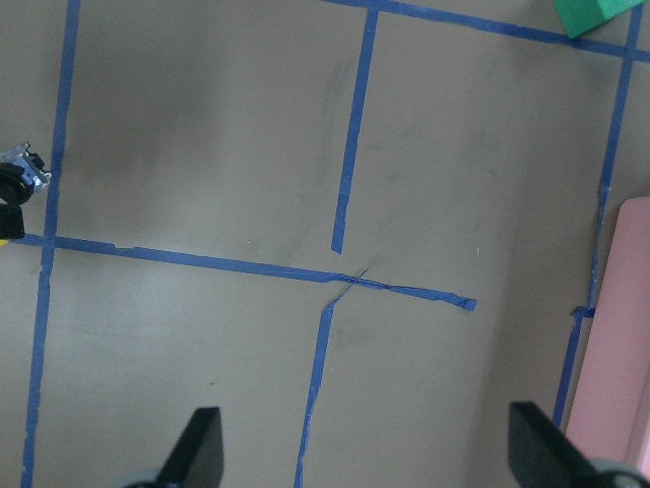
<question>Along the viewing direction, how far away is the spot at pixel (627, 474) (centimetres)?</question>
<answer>approximately 10.3 centimetres</answer>
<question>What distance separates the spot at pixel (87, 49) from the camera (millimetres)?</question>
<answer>approximately 389 millimetres</answer>
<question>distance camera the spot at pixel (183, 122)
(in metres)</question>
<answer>approximately 0.402 metres</answer>
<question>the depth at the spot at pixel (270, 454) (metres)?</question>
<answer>approximately 0.439 metres</answer>
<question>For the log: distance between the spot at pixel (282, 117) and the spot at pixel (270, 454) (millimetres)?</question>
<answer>approximately 307 millimetres</answer>
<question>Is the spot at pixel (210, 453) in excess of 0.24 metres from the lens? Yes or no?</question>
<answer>no</answer>
